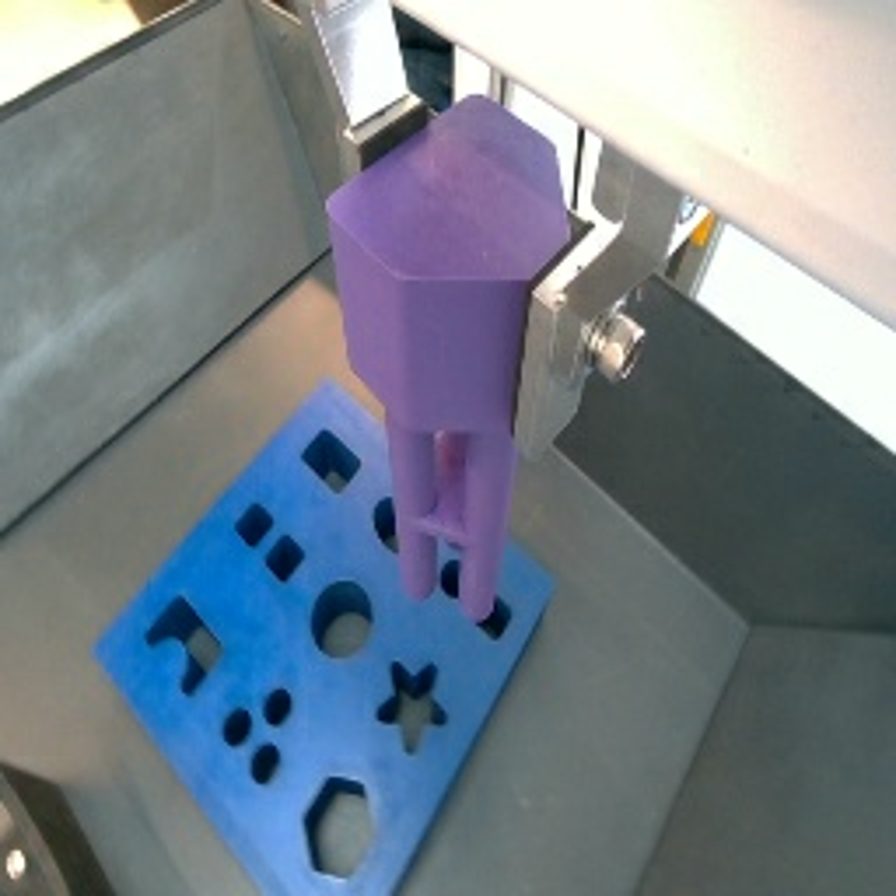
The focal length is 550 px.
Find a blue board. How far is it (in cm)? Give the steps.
Pixel: (278, 659)
Edge pixels: (185, 538), (453, 774)
Size in the image = √((453 - 185)² + (774 - 538)²) = 357 px
Real size ≈ 22.7 cm
Depth = focal length × real size / size in the image = 550 × 22.7 / 357 = 35.0 cm
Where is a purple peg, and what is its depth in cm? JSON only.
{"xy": [439, 243], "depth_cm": 12.2}
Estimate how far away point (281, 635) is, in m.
0.371
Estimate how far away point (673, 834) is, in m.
0.363
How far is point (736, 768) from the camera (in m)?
0.366
